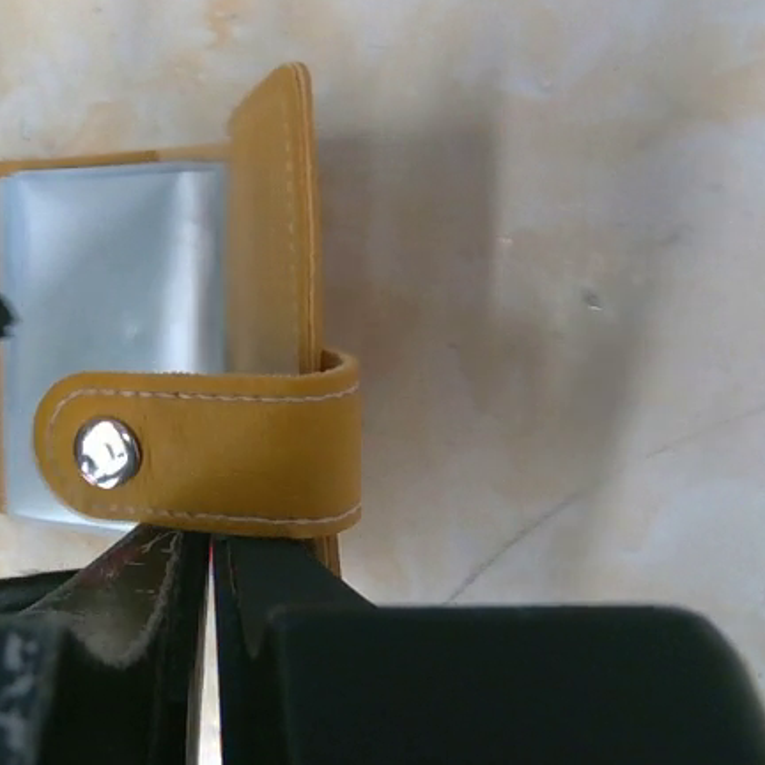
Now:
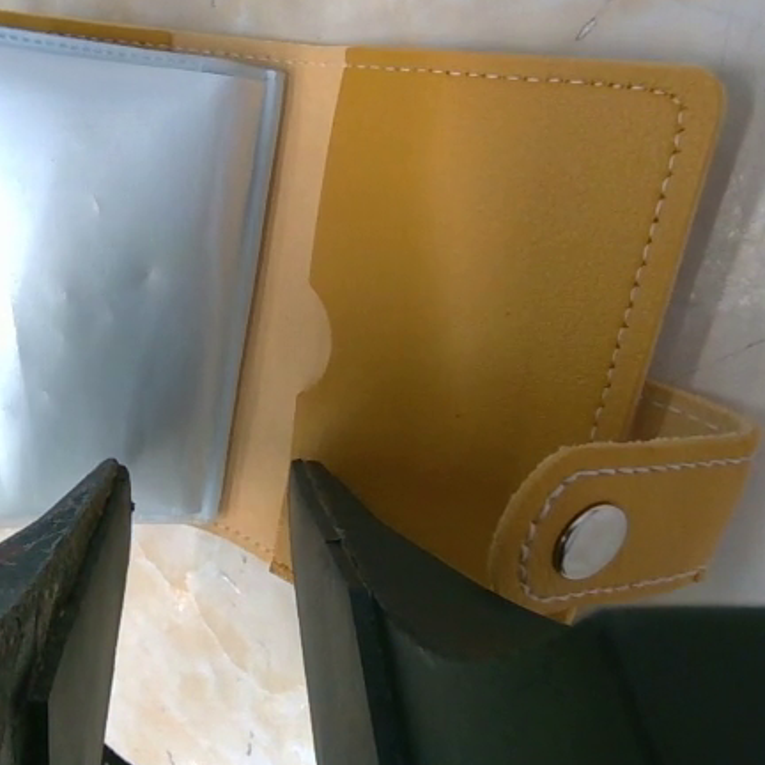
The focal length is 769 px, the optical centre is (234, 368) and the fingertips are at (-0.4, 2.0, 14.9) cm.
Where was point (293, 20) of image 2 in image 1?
[371, 95]
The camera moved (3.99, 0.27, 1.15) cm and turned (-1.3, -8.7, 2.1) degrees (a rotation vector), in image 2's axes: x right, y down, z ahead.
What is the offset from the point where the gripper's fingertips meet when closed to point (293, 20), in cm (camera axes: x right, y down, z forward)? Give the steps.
In image 1: (371, 95)
Lens distortion: small
With the camera's turn undone = (371, 95) rotated by (1.3, 8.7, -2.1) degrees = (486, 57)
Parallax in x = 486 - 293 = 193 px
Pixels from centre = 486 - 234 = 252 px
Depth = (focal length × move right - pixels from centre × move ahead) / parallax = (769 × 3.99 - 252 × 1.15) / 193 = (3068.31 - 289.8) / 193 = 2778.51 / 193 = 14.4 cm
Right of the camera = (x - centre x) × depth / focal length = (293 - 234) × 14.4 / 769 = 1.1 cm
Down from the camera = (y - centre y) × depth / focal length = (20 - 368) × 14.4 / 769 = -6.5 cm
Offset = (right, down, depth) - fingertips = (1.1, -6.5, 14.4) - (-0.4, 2.0, 14.9) = (1.5, -8.5, -0.5) cm
Between the fingers? no
